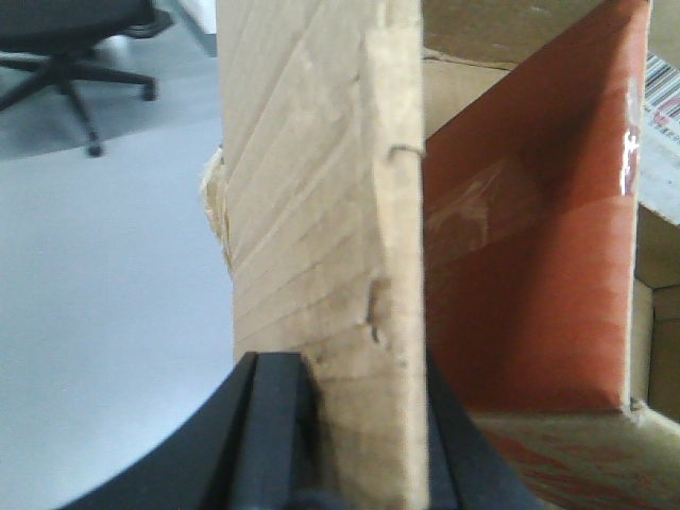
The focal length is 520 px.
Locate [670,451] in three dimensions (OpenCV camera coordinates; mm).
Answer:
(92, 59, 142)

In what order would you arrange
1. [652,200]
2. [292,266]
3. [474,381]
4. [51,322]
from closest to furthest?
[292,266], [474,381], [652,200], [51,322]

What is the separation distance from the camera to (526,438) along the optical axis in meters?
0.177

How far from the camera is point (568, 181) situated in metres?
0.180

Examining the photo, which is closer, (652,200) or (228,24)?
(228,24)

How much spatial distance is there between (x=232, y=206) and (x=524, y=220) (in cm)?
11.2

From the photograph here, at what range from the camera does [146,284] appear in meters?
1.054

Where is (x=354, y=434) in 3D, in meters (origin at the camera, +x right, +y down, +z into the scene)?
(0.004, 0.032, 0.083)

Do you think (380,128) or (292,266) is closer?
(380,128)

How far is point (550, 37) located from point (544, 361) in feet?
0.623

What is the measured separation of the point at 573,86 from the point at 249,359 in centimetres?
16.0

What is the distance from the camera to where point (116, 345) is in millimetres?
1027

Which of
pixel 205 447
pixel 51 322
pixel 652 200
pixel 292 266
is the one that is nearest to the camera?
pixel 205 447

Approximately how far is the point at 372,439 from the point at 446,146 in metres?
0.213

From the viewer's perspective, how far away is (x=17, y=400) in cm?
100.0

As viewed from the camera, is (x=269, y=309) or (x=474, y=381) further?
(x=474, y=381)

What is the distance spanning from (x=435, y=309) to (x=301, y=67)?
0.473ft

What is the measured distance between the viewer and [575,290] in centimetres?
16.0

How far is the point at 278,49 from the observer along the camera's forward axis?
0.441 feet

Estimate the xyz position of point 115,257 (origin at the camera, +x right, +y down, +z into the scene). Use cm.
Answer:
(-42.9, 5.2, 105.6)

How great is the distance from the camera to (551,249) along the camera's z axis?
0.176 metres

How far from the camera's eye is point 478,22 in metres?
0.286

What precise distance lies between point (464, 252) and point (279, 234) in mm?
111
